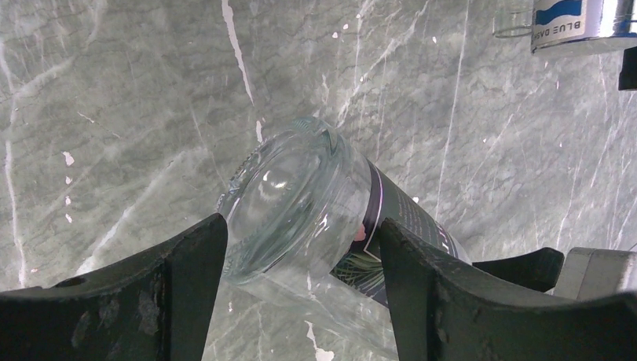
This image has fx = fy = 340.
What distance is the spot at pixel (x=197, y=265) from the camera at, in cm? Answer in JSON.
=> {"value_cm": 11.0}
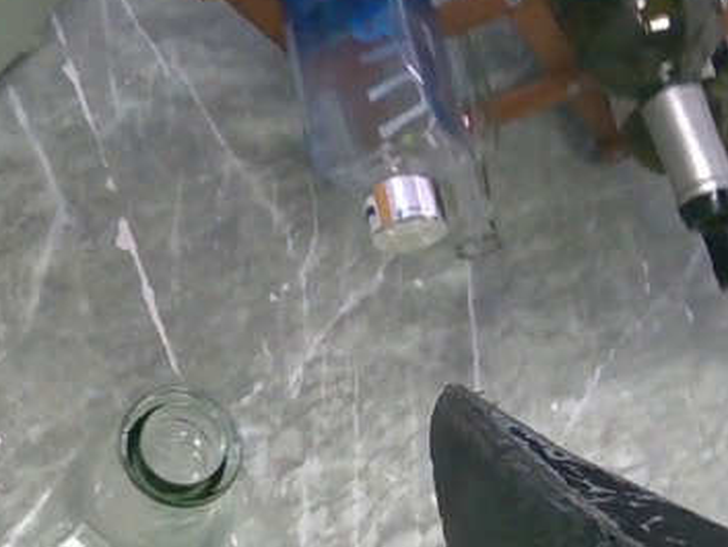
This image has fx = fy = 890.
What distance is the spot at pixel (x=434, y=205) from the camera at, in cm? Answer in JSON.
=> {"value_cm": 39.0}
